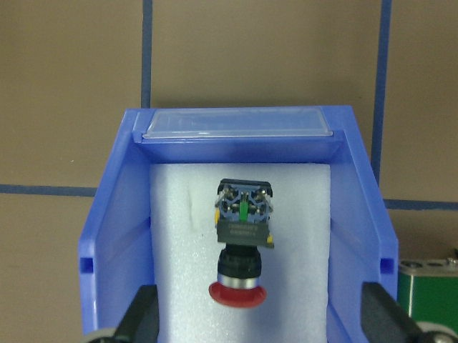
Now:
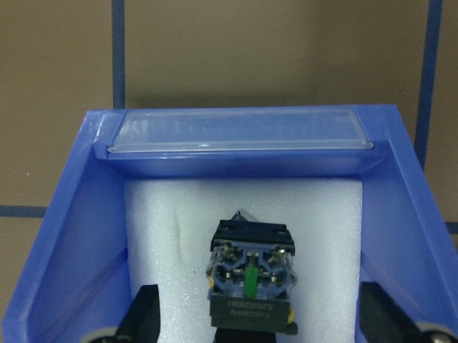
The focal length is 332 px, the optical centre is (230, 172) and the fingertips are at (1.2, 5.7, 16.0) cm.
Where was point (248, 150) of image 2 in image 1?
[244, 137]
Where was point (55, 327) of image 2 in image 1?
[109, 253]
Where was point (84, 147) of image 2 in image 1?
[126, 134]
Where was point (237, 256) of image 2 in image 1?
[235, 195]
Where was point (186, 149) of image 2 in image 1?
[199, 136]
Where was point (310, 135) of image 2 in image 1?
[288, 126]
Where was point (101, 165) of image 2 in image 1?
[136, 149]
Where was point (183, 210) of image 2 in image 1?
[194, 186]
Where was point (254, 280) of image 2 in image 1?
[246, 210]
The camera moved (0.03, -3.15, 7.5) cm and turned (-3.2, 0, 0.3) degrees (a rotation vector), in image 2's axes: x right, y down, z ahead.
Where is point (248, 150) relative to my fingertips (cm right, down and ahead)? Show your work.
Match in image 1: (244, 137)
Lens distortion: small
Without the rotation = (244, 137) rotated by (3.2, 0, -0.3) degrees = (244, 118)
Shift in y = 118 - 150 = -32 px
Pixels from centre = 118 - 172 = -54 px
Depth = (focal length · move down - pixels from centre · move ahead) / shift = (332 · (-3.15) - (-54) · 7.5) / (-32) = (-1045.8 - (-405)) / (-32) = -640.8 / (-32) = 20.0 cm
Right of the camera = (x - centre x) · depth / focal length = (248 - 230) · 20.0 / 332 = 1.1 cm
Down from the camera = (y - centre y) · depth / focal length = (150 - 172) · 20.0 / 332 = -1.3 cm
From the fingertips = (right, down, depth) - fingertips = (1.1, -1.3, 20.0) - (1.2, 5.7, 16.0) = (-0.1, -7.0, 4.0) cm
If I closed now, would that point be between the fingertips? no
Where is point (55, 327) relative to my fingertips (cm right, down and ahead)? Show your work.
Match in image 1: (109, 253)
Lens distortion: small
Without the rotation = (109, 253) rotated by (3.2, 0, -0.3) degrees = (111, 234)
Shift in y = 234 - 327 = -93 px
Pixels from centre = 234 - 172 = 62 px
Depth = (focal length · move down - pixels from centre · move ahead) / shift = (332 · (-3.15) - 62 · 7.5) / (-93) = (-1045.8 - 465) / (-93) = -1510.8 / (-93) = 16.2 cm
Right of the camera = (x - centre x) · depth / focal length = (55 - 230) · 16.2 / 332 = -8.5 cm
Down from the camera = (y - centre y) · depth / focal length = (327 - 172) · 16.2 / 332 = 7.6 cm
From the fingertips = (right, down, depth) - fingertips = (-8.5, 7.6, 16.2) - (1.2, 5.7, 16.0) = (-9.7, 1.9, 0.2) cm
If I closed now, would that point be between the fingertips? no
